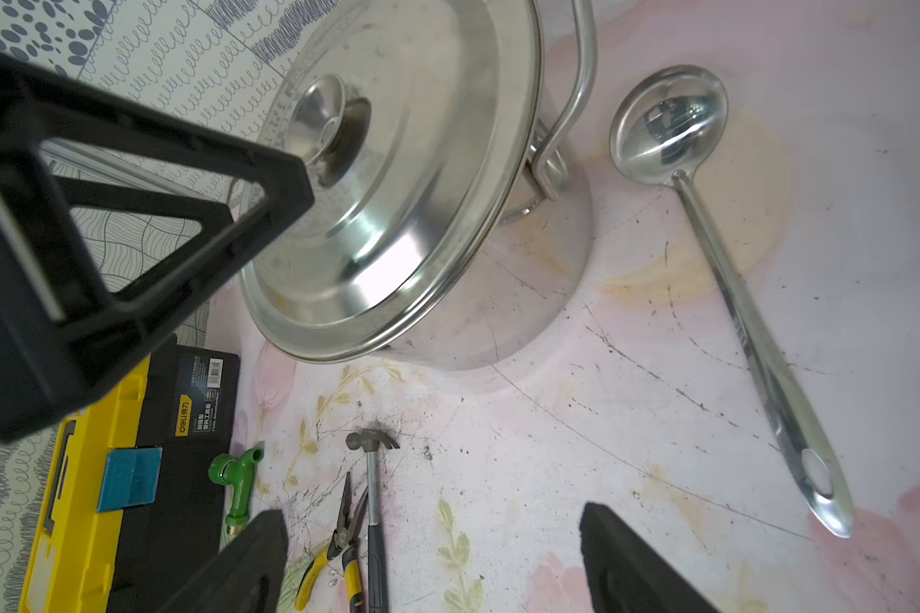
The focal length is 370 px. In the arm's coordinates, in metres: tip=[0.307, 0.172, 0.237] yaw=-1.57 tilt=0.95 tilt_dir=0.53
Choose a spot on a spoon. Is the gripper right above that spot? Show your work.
Spoon: pixel (670, 118)
Where the gripper would land: (607, 476)
Offset right in the image ≈ 0.080 m
Offset up in the image ≈ 0.218 m
Image right, in the arm's axes = (cos(yaw), sin(yaw)) = (cos(-1.57), sin(-1.57)) = (0.001, -1.000)
Image up, in the arm's axes = (-sin(yaw), cos(yaw)) = (1.000, 0.001)
Move = offset right × image right + offset up × image up = 0.080 × (0.001, -1.000) + 0.218 × (1.000, 0.001) = (0.218, -0.080) m
New position = tip + move = (0.307, 0.172) + (0.218, -0.080) = (0.525, 0.092) m
Distance to move = √(0.218² + (-0.080)²) = 0.232 m
Lined up (within 0.02 m)? 0.232 ≥ 0.02, so no
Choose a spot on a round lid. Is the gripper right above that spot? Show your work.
Round lid: pixel (407, 102)
Where the gripper would land: (607, 476)
Offset right in the image ≈ -0.037 m
Offset up in the image ≈ 0.180 m
Image right, in the arm's axes = (cos(yaw), sin(yaw)) = (cos(-1.57), sin(-1.57)) = (0.001, -1.000)
Image up, in the arm's axes = (-sin(yaw), cos(yaw)) = (1.000, 0.001)
Move = offset right × image right + offset up × image up = -0.037 × (0.001, -1.000) + 0.180 × (1.000, 0.001) = (0.180, 0.037) m
New position = tip + move = (0.307, 0.172) + (0.180, 0.037) = (0.487, 0.209) m
Distance to move = √(0.180² + 0.037²) = 0.184 m
Lined up (within 0.02 m)? 0.184 ≥ 0.02, so no
